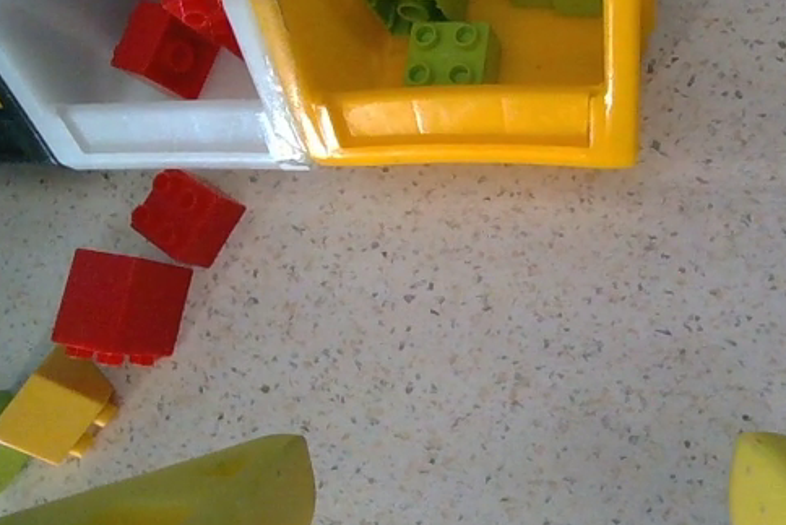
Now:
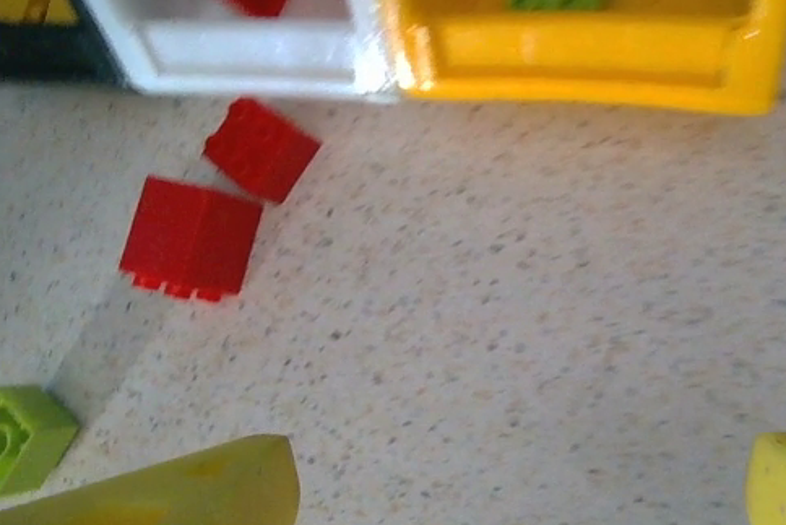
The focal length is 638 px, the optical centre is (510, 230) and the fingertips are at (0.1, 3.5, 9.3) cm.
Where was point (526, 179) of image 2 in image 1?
[434, 232]
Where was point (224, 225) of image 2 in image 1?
[155, 291]
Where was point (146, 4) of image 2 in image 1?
[70, 87]
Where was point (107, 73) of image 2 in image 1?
[34, 155]
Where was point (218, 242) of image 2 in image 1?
[149, 307]
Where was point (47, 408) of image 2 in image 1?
out of view
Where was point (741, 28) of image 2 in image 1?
[600, 95]
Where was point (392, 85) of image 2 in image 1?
[303, 154]
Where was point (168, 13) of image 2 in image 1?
[90, 96]
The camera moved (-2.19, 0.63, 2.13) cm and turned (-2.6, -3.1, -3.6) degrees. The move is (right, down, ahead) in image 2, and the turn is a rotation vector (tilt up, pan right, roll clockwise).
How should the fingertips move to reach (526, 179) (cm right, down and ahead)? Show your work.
Same point in image 1: (434, 232)
Lens distortion: small
Without the rotation = (434, 232) rotated by (2.6, 3.1, 3.6) degrees = (470, 199)
Shift in x = 470 - 526 = -56 px
Pixels from centre = 470 - 510 = -40 px
Depth = (focal length · move right - pixels from centre · move ahead) / shift = (638 · (-2.19) - (-40) · 2.13) / (-56) = (-1397.22 - (-85.2)) / (-56) = -1312.02 / (-56) = 23.4 cm
Right of the camera = (x - centre x) · depth / focal length = (526 - 510) · 23.4 / 638 = 0.6 cm
Down from the camera = (y - centre y) · depth / focal length = (179 - 230) · 23.4 / 638 = -1.9 cm
From the fingertips = (right, down, depth) - fingertips = (0.6, -1.9, 23.4) - (0.1, 3.5, 9.3) = (0.5, -5.4, 14.1) cm
Would the fingertips close on that exact spot? no
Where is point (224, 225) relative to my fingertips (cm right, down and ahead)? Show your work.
Same point in image 1: (155, 291)
Lens distortion: small, but the point shifts too little to triangulate reliably
Depth by eye ≈ 24.3 cm
Right of the camera = (x - centre x) · depth / focal length = (224 - 510) · 24.3 / 638 = -10.9 cm
Down from the camera = (y - centre y) · depth / focal length = (225 - 230) · 24.3 / 638 = -0.2 cm
From the fingertips = (right, down, depth) - fingertips = (-10.9, -0.2, 24.3) - (0.1, 3.5, 9.3) = (-11.0, -3.7, 15.0) cm
Would the fingertips close on that exact spot? no
